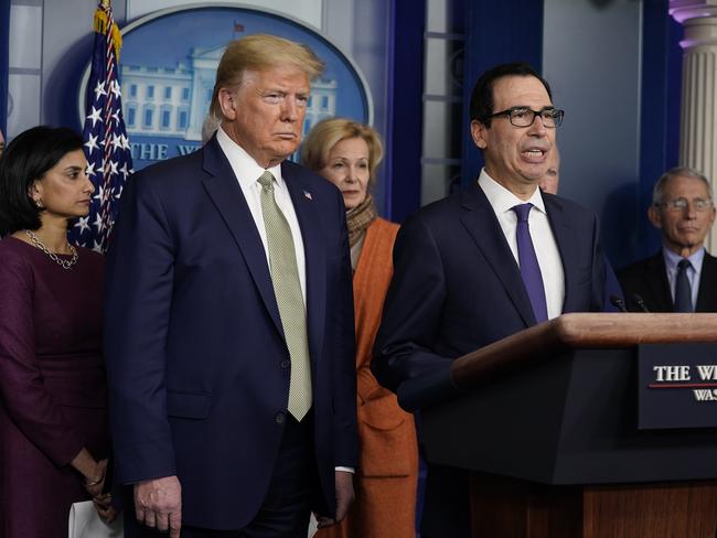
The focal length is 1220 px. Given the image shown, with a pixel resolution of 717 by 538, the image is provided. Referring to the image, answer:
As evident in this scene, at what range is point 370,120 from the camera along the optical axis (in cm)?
515

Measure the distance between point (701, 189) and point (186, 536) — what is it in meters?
3.32

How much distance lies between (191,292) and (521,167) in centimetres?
70

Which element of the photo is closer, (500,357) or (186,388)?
(500,357)

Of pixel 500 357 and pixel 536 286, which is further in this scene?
pixel 536 286

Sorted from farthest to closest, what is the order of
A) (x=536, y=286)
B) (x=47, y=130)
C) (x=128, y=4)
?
(x=128, y=4), (x=47, y=130), (x=536, y=286)

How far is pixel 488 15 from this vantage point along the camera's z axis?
17.1 feet

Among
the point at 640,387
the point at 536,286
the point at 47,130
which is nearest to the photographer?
the point at 640,387

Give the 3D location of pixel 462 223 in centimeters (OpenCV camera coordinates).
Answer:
(20, -9, 240)

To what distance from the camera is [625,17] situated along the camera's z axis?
5512 mm

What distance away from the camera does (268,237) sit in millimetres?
2510

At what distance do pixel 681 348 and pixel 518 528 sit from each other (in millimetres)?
379

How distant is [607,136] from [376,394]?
2.36 m

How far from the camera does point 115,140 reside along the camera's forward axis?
430 cm

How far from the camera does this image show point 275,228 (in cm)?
252

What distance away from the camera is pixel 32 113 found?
4844 millimetres

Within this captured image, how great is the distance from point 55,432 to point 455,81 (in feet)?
8.62

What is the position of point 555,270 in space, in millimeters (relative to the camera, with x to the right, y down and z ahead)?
(385, 3, 2393)

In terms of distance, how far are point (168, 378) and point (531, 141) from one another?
2.82 feet

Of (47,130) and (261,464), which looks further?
(47,130)

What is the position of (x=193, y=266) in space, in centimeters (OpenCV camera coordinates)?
(-33, -1, 242)

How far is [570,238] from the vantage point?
7.95 ft

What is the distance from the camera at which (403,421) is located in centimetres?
362
